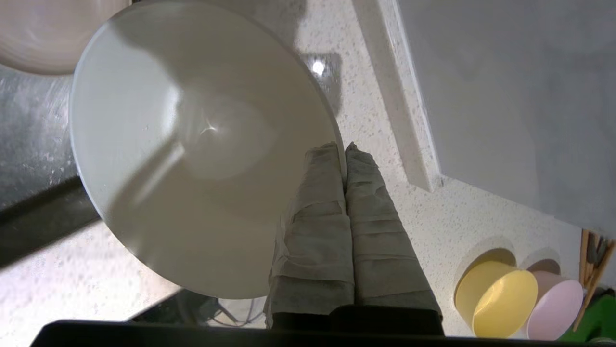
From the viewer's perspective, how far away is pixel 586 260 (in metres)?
0.511

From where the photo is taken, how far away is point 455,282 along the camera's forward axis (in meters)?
0.444

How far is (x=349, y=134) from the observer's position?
323mm
